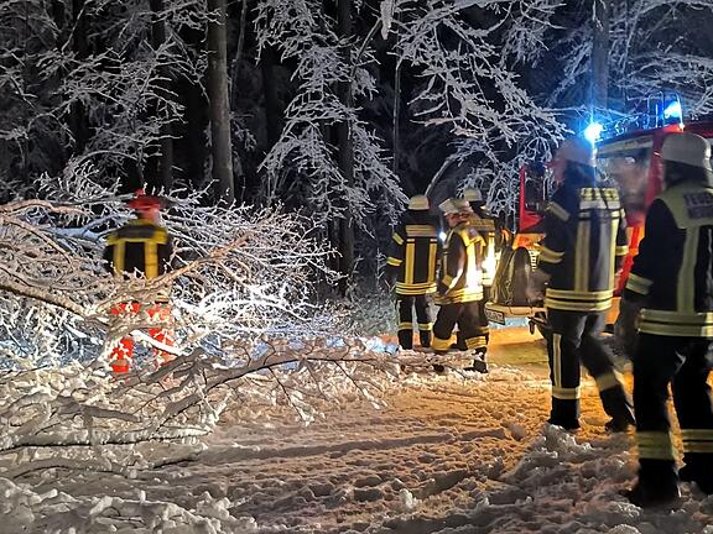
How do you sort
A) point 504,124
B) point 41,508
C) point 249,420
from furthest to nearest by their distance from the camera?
point 504,124, point 249,420, point 41,508

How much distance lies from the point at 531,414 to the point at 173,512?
2.91 m

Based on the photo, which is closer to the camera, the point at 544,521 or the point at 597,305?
the point at 544,521

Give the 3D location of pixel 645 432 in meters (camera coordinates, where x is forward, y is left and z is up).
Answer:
(3.65, -1.37, -0.78)

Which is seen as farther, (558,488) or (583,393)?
(583,393)

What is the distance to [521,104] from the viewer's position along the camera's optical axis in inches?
548

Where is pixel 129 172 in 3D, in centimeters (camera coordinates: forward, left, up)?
(1766, 515, 215)

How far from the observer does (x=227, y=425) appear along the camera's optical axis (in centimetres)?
558

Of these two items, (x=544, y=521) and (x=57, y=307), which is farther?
(x=57, y=307)

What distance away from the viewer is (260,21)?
17.0m

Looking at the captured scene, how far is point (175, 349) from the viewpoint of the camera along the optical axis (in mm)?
5352

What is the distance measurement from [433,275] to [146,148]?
10.2 metres

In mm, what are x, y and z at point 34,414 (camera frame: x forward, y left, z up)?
(4395, 1816, -833)

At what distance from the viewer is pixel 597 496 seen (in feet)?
11.9

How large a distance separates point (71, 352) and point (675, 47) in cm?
1485

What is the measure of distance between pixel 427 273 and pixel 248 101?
41.1 ft

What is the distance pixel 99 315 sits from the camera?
483 centimetres

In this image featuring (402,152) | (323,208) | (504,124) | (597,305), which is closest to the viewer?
(597,305)

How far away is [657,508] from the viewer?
3473mm

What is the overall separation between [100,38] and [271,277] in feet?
33.2

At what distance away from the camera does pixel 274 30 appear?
1469cm

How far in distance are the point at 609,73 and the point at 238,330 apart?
1287cm

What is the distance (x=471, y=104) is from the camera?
42.6 ft
